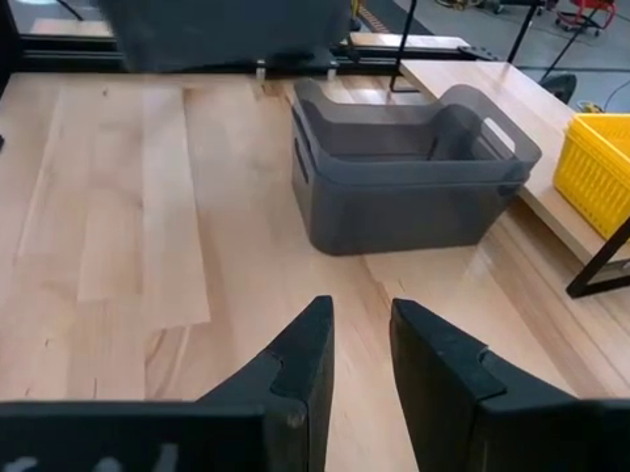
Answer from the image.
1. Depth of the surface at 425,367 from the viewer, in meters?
0.080 m
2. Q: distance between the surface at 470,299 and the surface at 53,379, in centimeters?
31.5 cm
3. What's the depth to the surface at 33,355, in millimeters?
280 mm
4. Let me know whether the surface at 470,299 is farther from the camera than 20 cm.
Yes
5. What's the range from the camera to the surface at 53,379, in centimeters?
27.0 cm
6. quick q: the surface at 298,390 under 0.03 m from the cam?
No
